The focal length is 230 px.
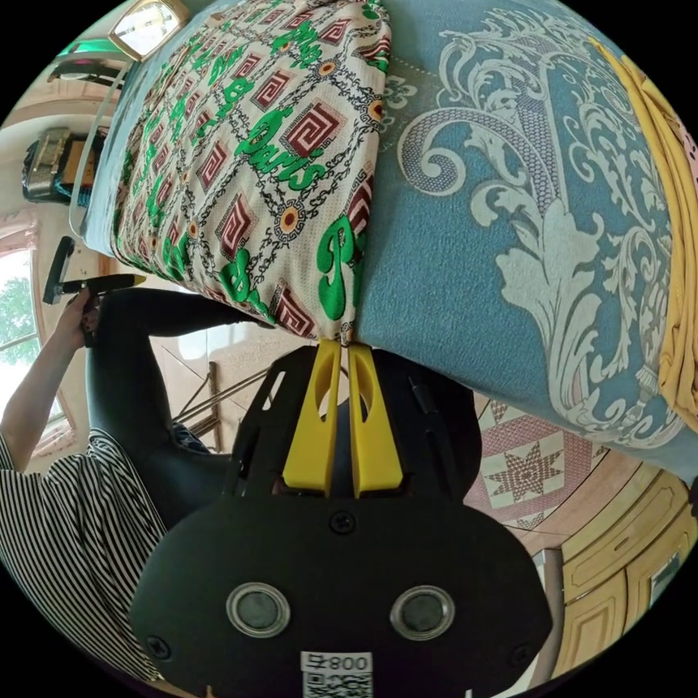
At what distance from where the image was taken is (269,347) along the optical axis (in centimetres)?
108.9

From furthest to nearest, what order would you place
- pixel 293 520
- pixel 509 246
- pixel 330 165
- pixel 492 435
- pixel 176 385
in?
pixel 176 385
pixel 492 435
pixel 330 165
pixel 509 246
pixel 293 520

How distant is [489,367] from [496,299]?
0.044 metres

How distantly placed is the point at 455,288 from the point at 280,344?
1.007 meters

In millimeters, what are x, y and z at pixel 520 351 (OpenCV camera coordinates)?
(104, 2, 115)

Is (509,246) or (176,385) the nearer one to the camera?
(509,246)

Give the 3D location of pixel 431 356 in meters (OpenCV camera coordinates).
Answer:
(0.055, 0.005, 0.145)

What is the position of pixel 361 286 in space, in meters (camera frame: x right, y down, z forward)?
(0.008, -0.040, 0.141)

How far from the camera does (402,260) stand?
128 millimetres

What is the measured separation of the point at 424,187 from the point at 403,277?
6.0cm

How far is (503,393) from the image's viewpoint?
0.138 m

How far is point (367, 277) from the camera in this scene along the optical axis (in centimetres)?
13.8

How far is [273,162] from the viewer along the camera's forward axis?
13.9 cm

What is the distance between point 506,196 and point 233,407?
1591mm

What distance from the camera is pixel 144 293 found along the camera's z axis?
37.2 centimetres

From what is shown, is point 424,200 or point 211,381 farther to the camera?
point 211,381

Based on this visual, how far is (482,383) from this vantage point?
142 mm

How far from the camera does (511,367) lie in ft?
0.399

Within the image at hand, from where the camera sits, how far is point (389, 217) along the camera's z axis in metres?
0.124

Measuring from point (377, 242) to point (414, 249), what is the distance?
2.3 cm

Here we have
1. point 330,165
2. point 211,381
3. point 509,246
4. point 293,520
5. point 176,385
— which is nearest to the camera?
point 293,520

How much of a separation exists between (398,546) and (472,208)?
0.156 m

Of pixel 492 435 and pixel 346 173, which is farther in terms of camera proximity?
pixel 492 435
